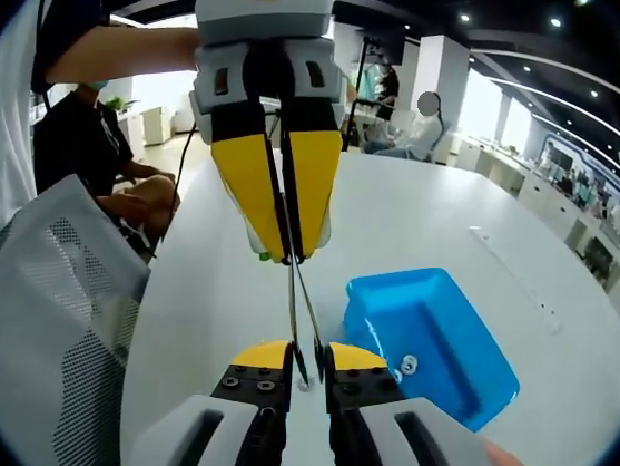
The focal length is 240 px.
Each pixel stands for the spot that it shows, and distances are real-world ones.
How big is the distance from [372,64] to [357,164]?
142.0 cm

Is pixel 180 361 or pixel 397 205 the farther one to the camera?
pixel 397 205

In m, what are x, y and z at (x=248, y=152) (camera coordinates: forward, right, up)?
(0.082, -0.023, 0.030)

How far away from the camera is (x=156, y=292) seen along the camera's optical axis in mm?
221

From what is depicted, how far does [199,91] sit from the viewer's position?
3.47 inches

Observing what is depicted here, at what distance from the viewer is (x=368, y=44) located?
137.4cm

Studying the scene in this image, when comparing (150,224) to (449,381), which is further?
(150,224)

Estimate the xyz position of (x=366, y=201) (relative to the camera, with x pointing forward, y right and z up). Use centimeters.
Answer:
(46.2, 11.4, 6.4)

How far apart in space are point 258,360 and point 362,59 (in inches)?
78.23

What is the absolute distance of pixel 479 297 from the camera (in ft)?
0.871

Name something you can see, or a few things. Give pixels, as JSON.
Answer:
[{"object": "tweezers", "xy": [293, 301]}]

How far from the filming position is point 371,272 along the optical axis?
0.959 feet

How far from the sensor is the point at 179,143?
3.217m

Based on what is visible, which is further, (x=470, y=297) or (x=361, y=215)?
(x=361, y=215)

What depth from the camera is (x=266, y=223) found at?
0.079 metres

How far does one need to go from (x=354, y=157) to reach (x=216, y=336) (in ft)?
2.144

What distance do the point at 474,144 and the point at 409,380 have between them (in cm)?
320.0

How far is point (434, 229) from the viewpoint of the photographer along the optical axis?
40.5 cm
